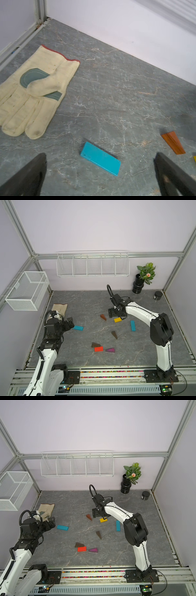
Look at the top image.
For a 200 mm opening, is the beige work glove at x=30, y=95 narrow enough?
yes
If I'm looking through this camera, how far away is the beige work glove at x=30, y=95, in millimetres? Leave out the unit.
261
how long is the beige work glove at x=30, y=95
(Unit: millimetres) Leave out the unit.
247
